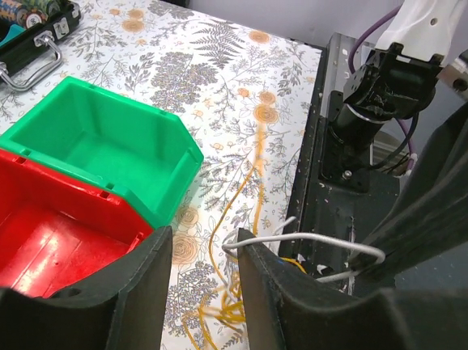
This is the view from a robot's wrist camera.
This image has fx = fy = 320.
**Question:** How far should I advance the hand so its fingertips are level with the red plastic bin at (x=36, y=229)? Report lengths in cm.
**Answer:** 10.7 centimeters

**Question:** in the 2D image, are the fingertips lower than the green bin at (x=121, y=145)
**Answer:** yes

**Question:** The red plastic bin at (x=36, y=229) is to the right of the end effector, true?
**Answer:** no

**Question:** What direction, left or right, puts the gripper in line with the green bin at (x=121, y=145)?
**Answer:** left

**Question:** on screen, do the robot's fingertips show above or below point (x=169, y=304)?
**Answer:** above

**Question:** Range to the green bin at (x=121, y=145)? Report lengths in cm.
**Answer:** 41.5 centimeters

